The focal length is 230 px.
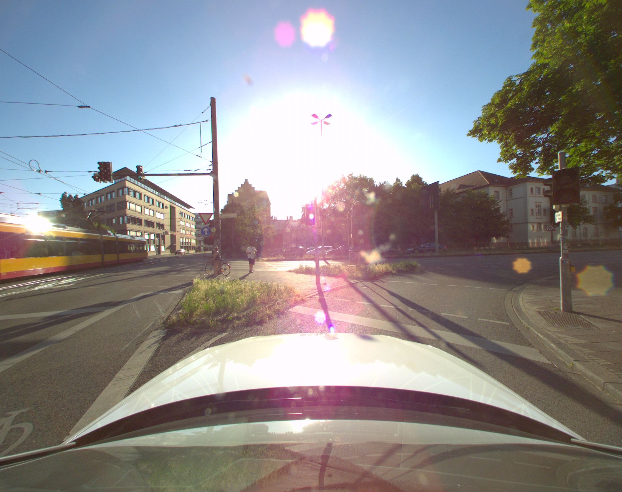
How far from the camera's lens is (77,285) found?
33.5 feet

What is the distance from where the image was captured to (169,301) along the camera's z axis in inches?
275

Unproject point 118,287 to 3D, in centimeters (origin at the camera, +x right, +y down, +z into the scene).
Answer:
(-812, 174, 958)

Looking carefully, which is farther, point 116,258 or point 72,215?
point 72,215

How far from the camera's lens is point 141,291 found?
8824 millimetres

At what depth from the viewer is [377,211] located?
1854 inches

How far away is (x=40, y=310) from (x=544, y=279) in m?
16.5

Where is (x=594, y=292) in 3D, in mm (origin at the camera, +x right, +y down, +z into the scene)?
(7856, 1327, 6547)

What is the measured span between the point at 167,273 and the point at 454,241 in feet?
155

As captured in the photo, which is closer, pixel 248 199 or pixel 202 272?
pixel 202 272

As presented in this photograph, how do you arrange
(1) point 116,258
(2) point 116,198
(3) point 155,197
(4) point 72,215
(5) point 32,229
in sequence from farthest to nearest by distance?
1. (3) point 155,197
2. (2) point 116,198
3. (4) point 72,215
4. (1) point 116,258
5. (5) point 32,229

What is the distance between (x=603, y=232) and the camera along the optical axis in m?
54.8

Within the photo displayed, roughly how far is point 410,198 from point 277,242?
29.8 metres

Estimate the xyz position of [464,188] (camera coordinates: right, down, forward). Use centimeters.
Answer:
(3450, -1283, 5382)

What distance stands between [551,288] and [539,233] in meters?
51.1

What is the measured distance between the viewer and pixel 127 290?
884 centimetres

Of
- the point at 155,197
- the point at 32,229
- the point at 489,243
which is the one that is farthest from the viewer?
the point at 155,197

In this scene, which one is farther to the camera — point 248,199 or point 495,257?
point 248,199

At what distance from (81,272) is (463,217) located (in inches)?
1842

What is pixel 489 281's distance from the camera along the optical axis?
9.66m

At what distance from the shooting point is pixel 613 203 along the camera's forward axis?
55.8 metres

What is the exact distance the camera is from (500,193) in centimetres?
4748

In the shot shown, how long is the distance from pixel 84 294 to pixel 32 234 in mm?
9294
